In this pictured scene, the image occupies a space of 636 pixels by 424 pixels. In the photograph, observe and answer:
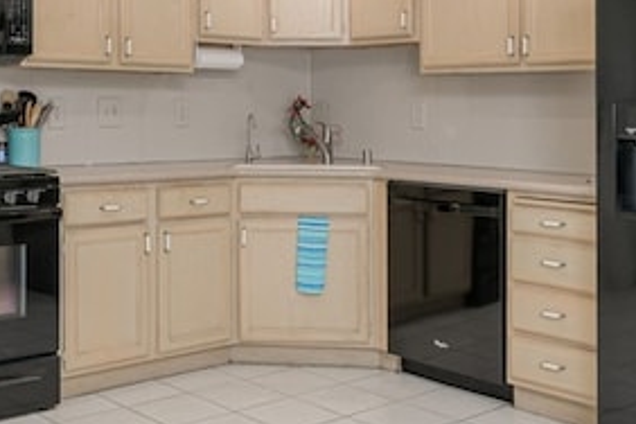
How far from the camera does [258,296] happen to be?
4.65 metres

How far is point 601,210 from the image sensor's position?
3.50 metres

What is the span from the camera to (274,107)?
5.55 metres

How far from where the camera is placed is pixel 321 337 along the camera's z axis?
4.65 m

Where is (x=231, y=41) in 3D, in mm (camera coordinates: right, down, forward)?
(-452, -884, 4872)

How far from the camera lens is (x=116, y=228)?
415 centimetres

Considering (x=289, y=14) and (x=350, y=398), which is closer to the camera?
(x=350, y=398)

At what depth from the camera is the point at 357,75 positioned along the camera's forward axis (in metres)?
5.43

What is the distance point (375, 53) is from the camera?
5.30 metres

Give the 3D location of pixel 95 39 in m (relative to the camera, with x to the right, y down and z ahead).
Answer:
(-1.03, -0.80, 4.29)

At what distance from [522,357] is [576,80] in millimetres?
1300

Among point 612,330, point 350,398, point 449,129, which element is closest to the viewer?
point 612,330

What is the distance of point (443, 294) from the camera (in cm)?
433

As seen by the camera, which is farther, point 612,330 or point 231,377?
point 231,377

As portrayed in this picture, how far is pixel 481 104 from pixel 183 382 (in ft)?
6.52

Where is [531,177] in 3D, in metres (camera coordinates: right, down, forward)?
(0.93, -0.16, 4.30)

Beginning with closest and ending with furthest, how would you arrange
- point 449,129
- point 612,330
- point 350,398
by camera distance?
point 612,330 < point 350,398 < point 449,129

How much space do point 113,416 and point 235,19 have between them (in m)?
2.09

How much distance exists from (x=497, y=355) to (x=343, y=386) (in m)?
0.70

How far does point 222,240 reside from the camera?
457 centimetres

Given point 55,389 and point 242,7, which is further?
point 242,7

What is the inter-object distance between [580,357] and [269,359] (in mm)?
1529

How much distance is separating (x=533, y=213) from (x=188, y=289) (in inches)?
62.7
